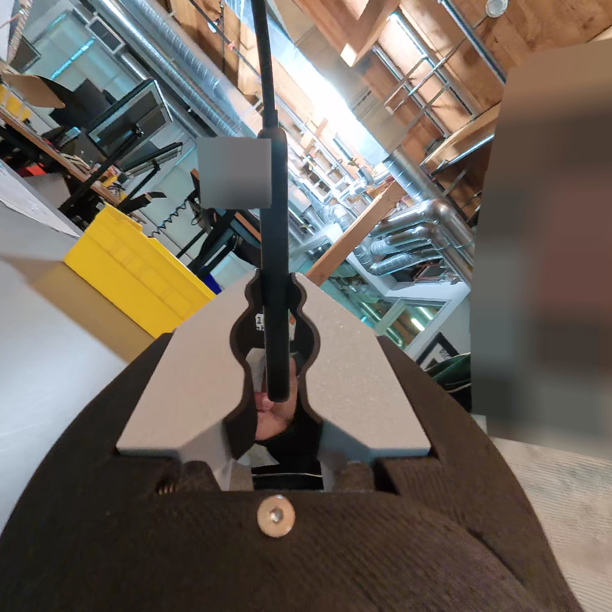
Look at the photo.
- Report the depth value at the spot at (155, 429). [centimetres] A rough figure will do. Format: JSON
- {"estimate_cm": 7}
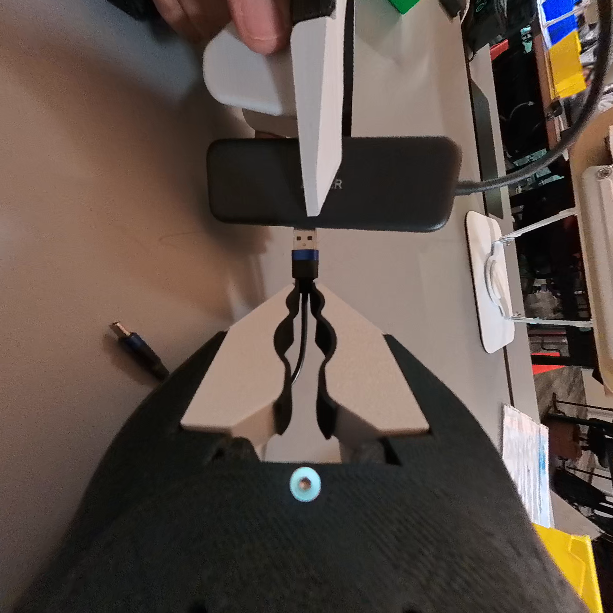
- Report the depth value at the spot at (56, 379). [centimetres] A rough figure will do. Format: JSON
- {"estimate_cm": 10}
